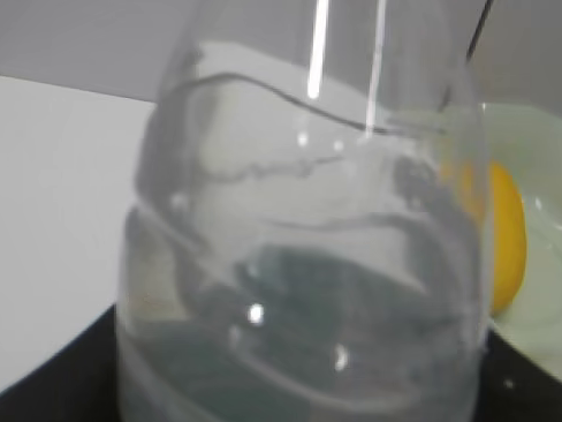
- Can you tell me whether the spot at pixel (57, 323) or the spot at pixel (121, 354) is closer to the camera?
= spot at pixel (121, 354)
- Is the spot at pixel (2, 261) at less than 100 mm from the camera?
= no
- Find the depth of the spot at pixel (17, 368). (Unit: millimeters) Just the number.
= 309
- What's the 3D distance the spot at pixel (17, 368) to the spot at pixel (2, 310)? (Unit: millimeters) Just the number.
= 39
- Length of the straight line joining the spot at pixel (84, 240) and the spot at pixel (71, 364)? (Unit: millimeters) Just the number.
= 298
- I need to know which of the spot at pixel (84, 240) and the spot at pixel (71, 364) is farther from the camera.
= spot at pixel (84, 240)
- What depth does the camera see the spot at pixel (2, 310) at? (Unit: millimeters) Just the number.
= 331
